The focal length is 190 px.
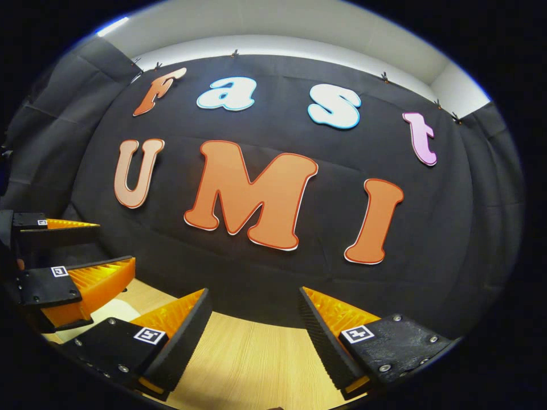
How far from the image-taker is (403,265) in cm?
47.8

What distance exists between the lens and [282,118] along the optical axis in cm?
52.3

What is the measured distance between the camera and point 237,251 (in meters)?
0.500

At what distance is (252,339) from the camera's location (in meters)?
0.439

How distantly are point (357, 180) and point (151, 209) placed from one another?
656 mm

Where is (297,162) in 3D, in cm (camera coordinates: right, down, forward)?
(6.8, -13.6, 49.7)

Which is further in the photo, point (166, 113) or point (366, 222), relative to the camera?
point (166, 113)

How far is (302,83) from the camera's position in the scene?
1.778 feet

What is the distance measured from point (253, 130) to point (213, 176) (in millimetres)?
205

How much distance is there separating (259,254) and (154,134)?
0.613 metres

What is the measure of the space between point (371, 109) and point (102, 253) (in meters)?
1.303

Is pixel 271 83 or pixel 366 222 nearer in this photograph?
pixel 366 222

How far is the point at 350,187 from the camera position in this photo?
1.610 feet

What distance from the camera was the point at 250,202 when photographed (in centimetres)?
49.1

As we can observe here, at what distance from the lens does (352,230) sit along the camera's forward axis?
1.597 ft

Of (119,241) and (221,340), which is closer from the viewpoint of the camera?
(221,340)

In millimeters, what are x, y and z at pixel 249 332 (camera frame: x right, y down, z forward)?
(-64, 493, 478)

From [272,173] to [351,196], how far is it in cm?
23.6

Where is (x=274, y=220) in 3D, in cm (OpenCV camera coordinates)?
(0.4, 4.7, 48.7)

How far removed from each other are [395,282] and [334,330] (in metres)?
0.608

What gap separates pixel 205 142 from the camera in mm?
517
